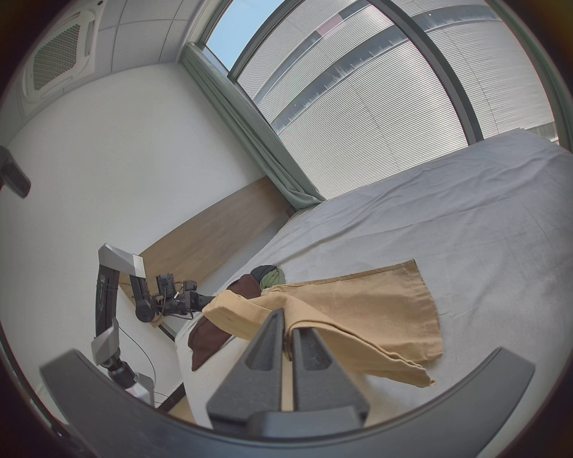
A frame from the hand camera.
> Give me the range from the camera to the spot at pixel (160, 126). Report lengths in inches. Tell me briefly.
Roughly 36.7 inches from the viewpoint.
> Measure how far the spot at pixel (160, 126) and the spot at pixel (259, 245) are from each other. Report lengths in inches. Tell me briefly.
About 53.5 inches, straight-line.
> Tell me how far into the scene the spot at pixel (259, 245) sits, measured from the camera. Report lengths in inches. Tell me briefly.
Somewhere near 49.5 inches.
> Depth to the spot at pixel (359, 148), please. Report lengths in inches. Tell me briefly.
39.3 inches or so.
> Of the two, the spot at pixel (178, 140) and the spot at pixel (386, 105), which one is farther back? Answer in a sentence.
That's the spot at pixel (178, 140).
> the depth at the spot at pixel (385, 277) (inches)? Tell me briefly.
Depth: 12.2 inches.
